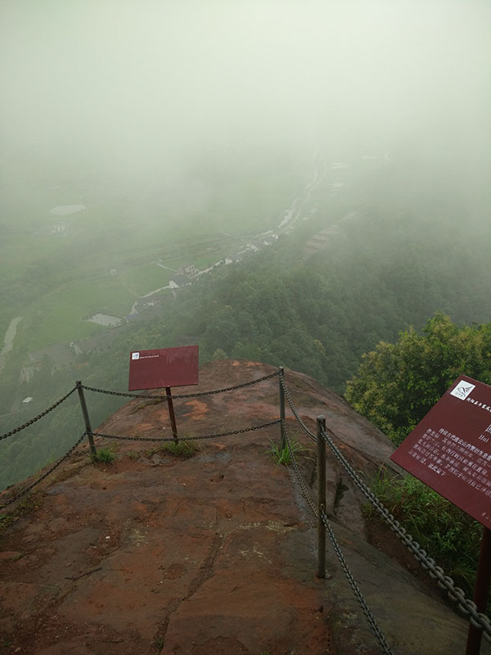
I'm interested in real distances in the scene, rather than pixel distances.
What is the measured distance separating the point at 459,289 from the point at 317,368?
27.1 metres

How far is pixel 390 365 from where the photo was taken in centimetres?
2023

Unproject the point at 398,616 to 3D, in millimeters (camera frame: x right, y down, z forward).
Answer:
(1208, 2283, 3508)

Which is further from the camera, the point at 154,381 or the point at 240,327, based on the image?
the point at 240,327

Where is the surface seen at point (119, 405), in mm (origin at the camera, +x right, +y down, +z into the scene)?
(-10209, 6310, 35781)

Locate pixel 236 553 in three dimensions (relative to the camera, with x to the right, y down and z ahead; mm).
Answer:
(-96, 2291, 4504)

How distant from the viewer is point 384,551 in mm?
4918

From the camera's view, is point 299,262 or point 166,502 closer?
point 166,502

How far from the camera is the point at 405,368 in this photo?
17406 millimetres

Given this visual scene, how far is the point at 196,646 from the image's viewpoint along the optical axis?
3.37 metres

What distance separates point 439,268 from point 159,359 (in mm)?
55664

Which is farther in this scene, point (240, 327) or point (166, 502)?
point (240, 327)

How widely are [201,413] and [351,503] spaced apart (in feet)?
13.3

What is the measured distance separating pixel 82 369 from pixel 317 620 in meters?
54.7

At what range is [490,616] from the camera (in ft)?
14.1

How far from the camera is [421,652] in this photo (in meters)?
3.13

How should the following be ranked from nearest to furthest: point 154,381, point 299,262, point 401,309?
1. point 154,381
2. point 401,309
3. point 299,262

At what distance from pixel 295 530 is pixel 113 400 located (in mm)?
35016

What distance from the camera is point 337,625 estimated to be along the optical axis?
11.0 feet

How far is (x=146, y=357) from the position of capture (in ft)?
23.0

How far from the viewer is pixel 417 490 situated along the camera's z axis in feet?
18.1

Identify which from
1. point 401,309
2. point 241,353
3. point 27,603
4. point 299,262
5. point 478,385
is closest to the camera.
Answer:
point 478,385

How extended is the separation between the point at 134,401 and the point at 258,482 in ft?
18.3
